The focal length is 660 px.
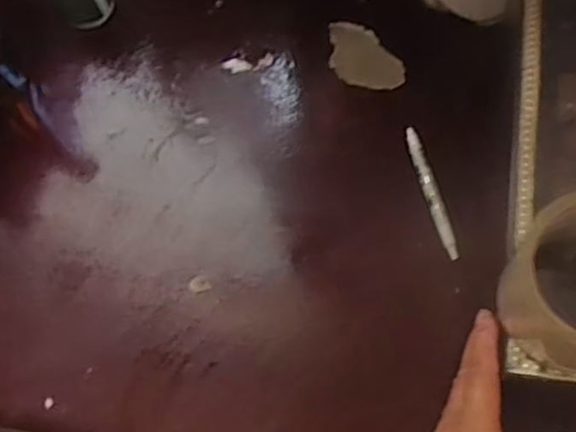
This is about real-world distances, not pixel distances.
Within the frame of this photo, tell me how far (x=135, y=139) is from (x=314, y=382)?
0.264m

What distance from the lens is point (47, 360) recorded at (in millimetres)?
535

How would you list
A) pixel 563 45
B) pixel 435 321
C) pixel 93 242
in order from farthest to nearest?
1. pixel 93 242
2. pixel 435 321
3. pixel 563 45

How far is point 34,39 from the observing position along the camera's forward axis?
0.765m

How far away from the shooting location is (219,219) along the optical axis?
0.565 m

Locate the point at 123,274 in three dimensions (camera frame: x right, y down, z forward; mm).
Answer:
(-132, 49, 554)

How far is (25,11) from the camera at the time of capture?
753 mm

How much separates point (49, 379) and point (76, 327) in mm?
45

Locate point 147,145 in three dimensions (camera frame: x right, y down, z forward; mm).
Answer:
(-120, -59, 597)

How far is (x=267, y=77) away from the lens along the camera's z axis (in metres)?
0.614

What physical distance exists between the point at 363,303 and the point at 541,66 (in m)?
0.217

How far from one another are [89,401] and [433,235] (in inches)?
11.75

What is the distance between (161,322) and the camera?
0.533 m

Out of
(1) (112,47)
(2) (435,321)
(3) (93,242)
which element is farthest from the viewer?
(1) (112,47)

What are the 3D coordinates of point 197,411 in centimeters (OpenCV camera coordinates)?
(-6.9, 15.0, 50.3)

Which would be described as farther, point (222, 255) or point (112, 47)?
point (112, 47)

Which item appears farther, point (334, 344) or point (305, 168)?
point (305, 168)

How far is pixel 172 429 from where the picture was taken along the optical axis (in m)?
0.498

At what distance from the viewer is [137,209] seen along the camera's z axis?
0.576m

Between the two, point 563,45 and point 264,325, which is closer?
point 563,45

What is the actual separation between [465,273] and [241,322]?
18.2 cm

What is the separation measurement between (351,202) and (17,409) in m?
0.309

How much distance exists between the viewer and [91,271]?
0.558 metres
